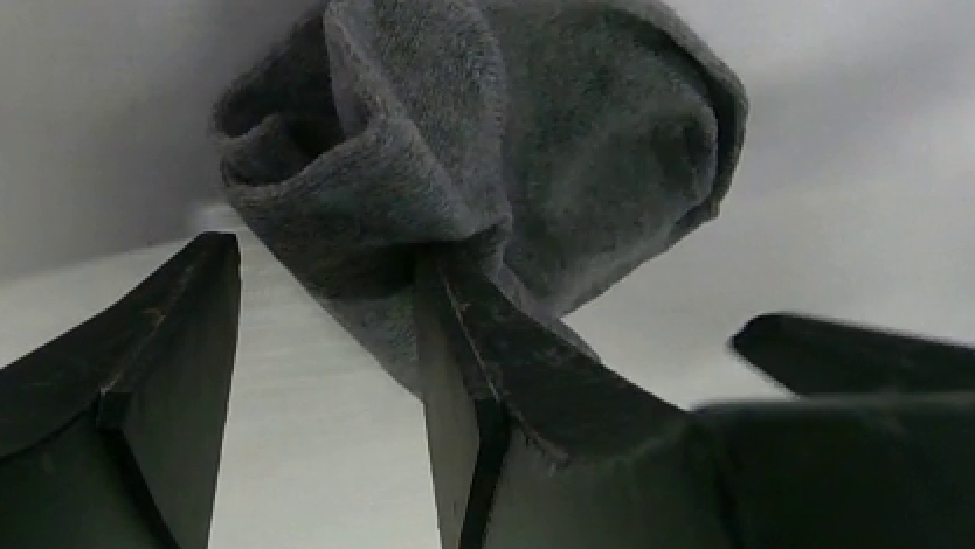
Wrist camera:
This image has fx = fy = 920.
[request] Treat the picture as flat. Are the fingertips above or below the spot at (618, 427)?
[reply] above
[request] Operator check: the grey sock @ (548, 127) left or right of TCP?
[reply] right
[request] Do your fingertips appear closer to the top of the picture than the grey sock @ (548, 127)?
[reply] no
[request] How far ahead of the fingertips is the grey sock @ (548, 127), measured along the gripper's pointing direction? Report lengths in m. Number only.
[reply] 0.028
